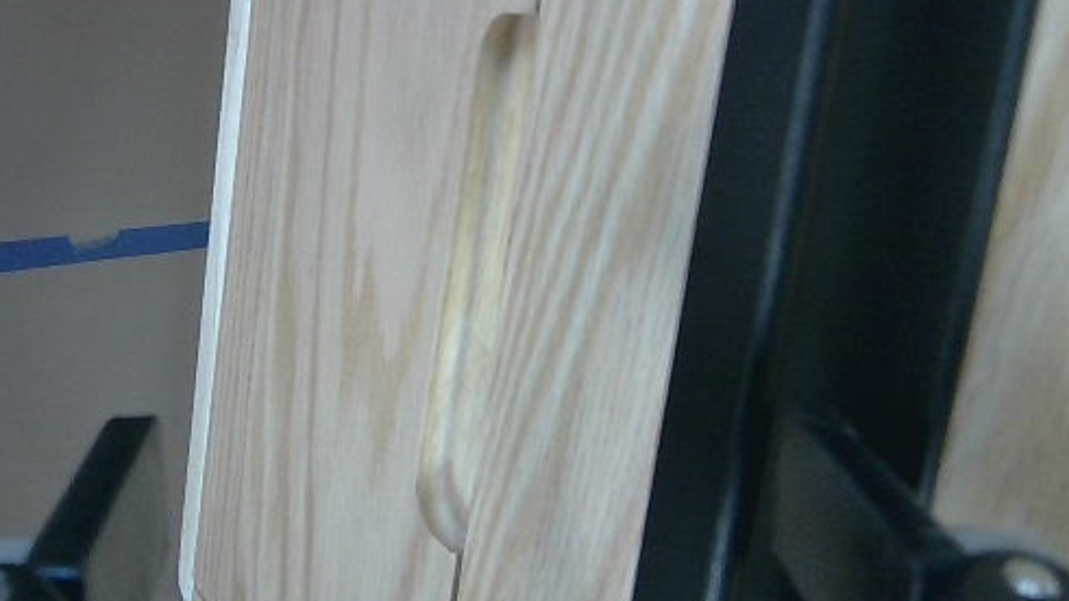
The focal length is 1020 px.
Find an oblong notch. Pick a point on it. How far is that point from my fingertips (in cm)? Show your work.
Where the fingertips would meet: at (468, 442), depth ≈ 15.9 cm
Oblong notch: at (469, 308), depth ≈ 23.4 cm
Ahead = object depth − fingertip depth = 23.4 − 15.9 = 7.5 cm
Right of the fingertips ≈ 0.6 cm
Down from the fingertips ≈ -1.3 cm
Distance = √(ahead² + right² + down²) = √(7.5² + 0.6² + (-1.3)²) = 7.6 cm
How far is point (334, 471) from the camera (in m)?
0.281
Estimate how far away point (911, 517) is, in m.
0.115
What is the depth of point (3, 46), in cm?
31.4
